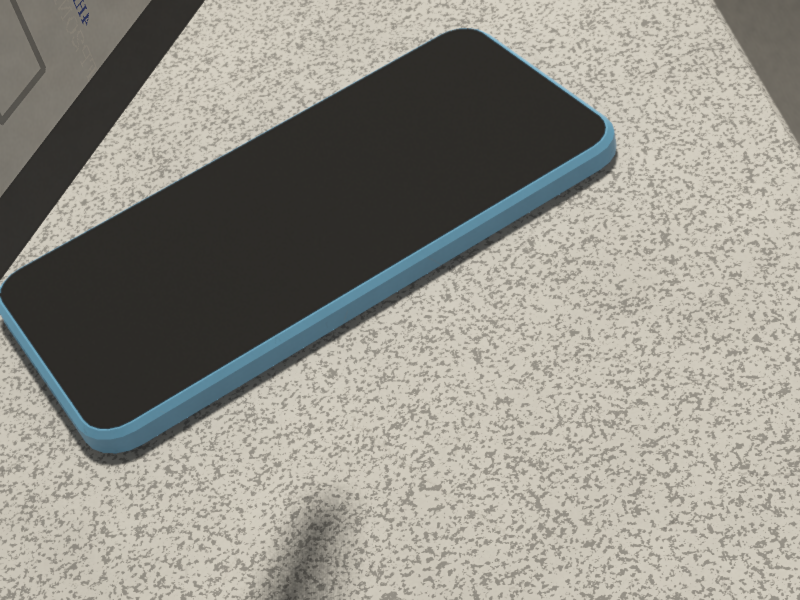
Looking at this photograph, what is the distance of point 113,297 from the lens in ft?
1.343

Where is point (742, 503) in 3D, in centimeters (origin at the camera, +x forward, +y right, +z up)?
(33.3, 7.1, -4.2)

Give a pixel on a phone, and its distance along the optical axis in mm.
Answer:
(296, 234), 412 mm

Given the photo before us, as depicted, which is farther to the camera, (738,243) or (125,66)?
(738,243)

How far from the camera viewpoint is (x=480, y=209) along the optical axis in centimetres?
40.3

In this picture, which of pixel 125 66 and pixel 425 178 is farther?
pixel 425 178

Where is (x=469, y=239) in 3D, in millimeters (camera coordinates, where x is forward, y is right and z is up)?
(402, 17, 15)

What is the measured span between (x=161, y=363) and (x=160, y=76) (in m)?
0.133

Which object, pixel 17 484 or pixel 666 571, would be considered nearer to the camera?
pixel 666 571

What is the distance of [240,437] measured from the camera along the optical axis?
377 millimetres

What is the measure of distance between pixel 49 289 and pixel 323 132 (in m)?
0.085

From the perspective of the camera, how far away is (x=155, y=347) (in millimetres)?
393

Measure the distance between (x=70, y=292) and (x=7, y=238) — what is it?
0.534 ft

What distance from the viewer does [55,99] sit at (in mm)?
260

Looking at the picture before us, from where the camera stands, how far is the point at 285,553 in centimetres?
34.9

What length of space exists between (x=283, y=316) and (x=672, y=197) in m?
0.102

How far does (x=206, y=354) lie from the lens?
38.7 cm

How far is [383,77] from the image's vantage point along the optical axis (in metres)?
0.452
